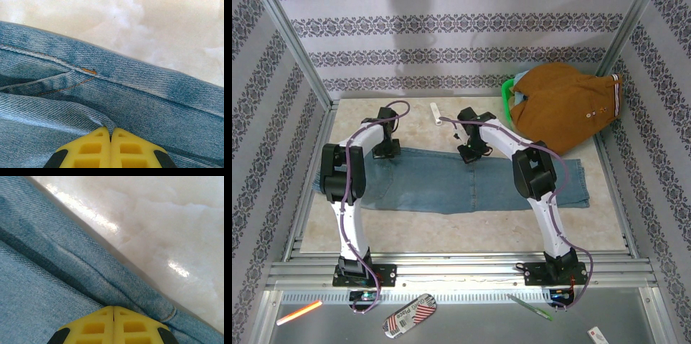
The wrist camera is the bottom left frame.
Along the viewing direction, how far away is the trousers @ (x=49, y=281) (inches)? Estimated at 4in.
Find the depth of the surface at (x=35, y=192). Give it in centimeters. About 8cm from the camera.
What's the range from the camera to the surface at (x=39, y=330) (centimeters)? Close to 11cm.
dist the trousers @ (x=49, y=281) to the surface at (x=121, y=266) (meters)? approx 0.05m
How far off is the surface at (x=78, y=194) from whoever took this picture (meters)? Roughly 0.08m from the viewpoint.
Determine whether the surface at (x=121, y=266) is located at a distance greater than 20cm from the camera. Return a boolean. false
